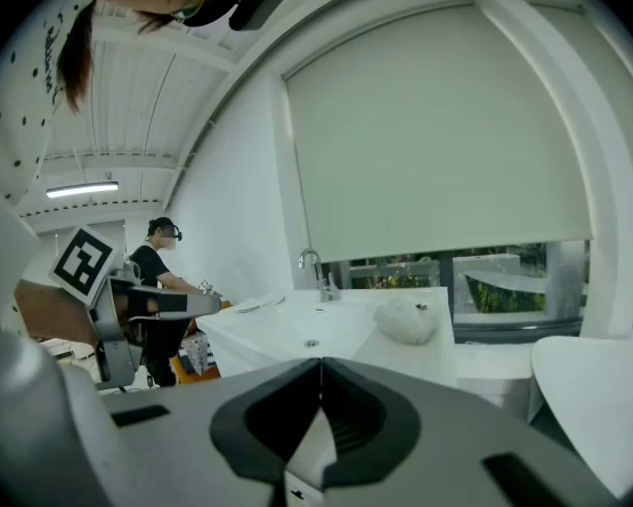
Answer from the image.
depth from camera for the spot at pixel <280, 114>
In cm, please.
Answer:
106.2 centimeters.
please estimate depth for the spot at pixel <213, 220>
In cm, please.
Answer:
161.4 centimeters.
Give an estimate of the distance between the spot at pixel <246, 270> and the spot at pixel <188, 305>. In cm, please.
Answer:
121.0 centimeters.
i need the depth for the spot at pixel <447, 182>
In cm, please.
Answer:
63.2 centimeters.
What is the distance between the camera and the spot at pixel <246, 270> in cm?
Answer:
129.8 centimeters.
